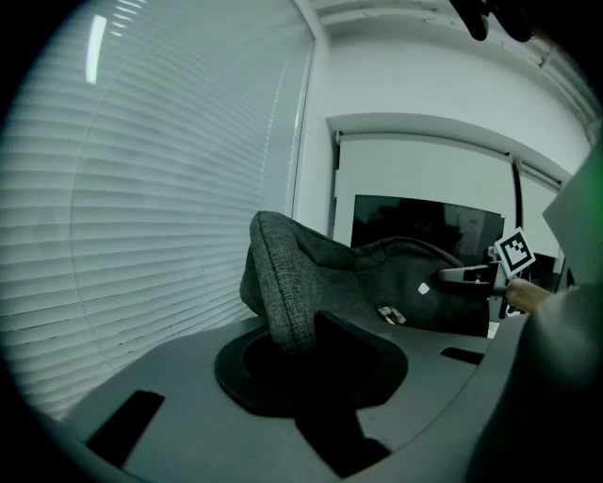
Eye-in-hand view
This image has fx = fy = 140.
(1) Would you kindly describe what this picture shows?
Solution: A wide-angle view shows a dark grey fabric item on a pale surface in a room with blinds, a dark screen behind it, and a gripper-like tool with a square black-and-white marker at the right.
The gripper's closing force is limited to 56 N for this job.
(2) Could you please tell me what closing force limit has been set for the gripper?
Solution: The gripper's closing force limit is 56 N.
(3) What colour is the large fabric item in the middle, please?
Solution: Dark grey
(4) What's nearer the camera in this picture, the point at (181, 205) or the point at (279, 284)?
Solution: point at (279, 284)
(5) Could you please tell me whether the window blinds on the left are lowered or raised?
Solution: The blinds on the left are lowered.
